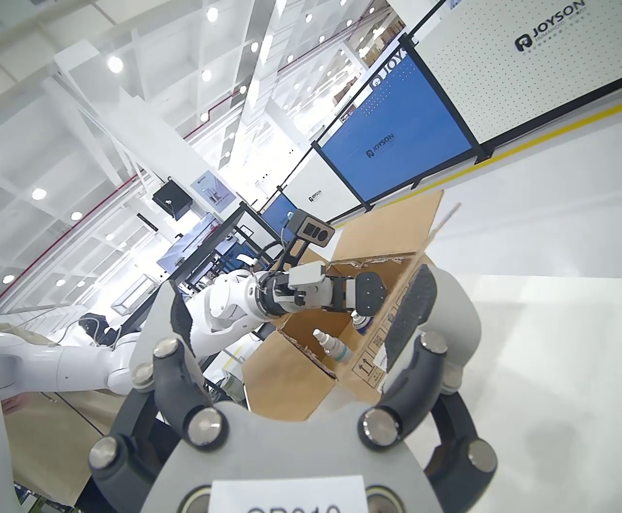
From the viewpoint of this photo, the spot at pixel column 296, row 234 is 0.326 meters away.
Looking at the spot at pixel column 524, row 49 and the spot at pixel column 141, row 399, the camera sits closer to the spot at pixel column 141, row 399.
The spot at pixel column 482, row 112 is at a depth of 1.818 meters.
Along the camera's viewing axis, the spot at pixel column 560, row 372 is 0.253 meters out.
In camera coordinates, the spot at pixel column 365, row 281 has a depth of 0.304 meters.
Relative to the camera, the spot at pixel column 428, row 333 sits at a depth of 0.071 meters.
